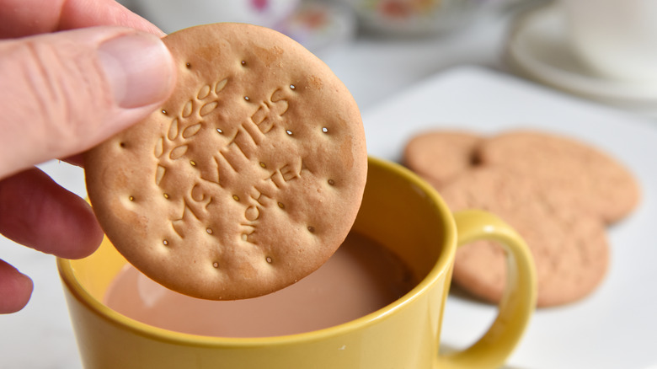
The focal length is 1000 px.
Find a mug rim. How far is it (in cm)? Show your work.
Location: (285, 338)
Endpoints: (97, 314), (454, 250)
Apparent span = sqrt((454 - 97)**2 + (314 - 250)**2) = 363 px
True span ~ 8.2 cm
Depth = focal length * true span / apparent span = 1000 * 8.2 / 363 = 22.6 cm
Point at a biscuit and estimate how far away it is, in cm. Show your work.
Location: (233, 168)
Endpoints: (142, 271), (324, 64)
Apparent span = sqrt((324 - 142)**2 + (271 - 64)**2) = 276 px
True span ~ 6.5 cm
Depth = focal length * true span / apparent span = 1000 * 6.5 / 276 = 23.6 cm
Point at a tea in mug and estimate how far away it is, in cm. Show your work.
Location: (281, 308)
Endpoints: (112, 308), (415, 280)
Apparent span = sqrt((415 - 112)**2 + (308 - 280)**2) = 304 px
True span ~ 8.2 cm
Depth = focal length * true span / apparent span = 1000 * 8.2 / 304 = 27.0 cm
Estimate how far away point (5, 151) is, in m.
0.217
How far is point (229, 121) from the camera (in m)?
0.238
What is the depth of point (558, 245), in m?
0.355
